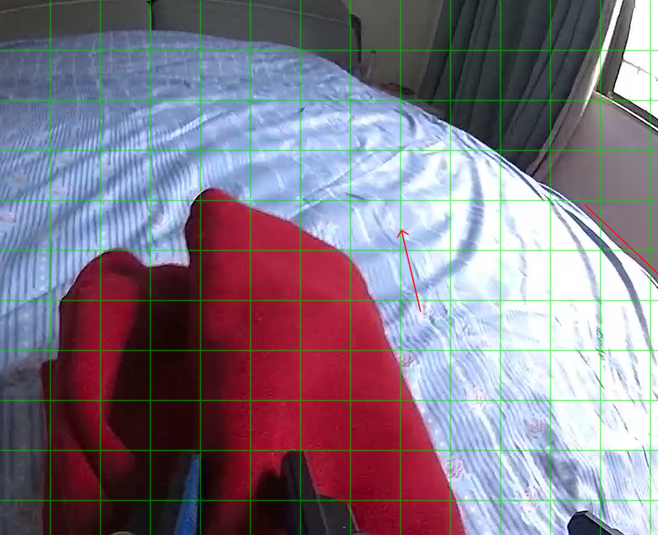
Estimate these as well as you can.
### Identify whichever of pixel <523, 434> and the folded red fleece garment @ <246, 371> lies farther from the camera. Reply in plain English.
Pixel <523, 434> is further.

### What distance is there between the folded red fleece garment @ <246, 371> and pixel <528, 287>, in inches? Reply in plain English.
approx 17.1 in

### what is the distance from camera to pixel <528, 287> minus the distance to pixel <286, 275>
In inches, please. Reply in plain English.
10.9 in, approximately.

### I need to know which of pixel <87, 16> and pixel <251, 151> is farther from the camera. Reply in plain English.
pixel <87, 16>

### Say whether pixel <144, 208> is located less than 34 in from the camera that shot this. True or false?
true

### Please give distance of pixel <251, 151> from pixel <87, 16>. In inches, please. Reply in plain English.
The distance is about 49.0 in.

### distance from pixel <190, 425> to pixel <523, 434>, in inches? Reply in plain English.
Best guess: 10.5 in.

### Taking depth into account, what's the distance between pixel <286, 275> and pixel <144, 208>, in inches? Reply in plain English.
roughly 9.3 in

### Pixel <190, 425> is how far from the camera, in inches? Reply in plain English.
The depth is 5.4 in.

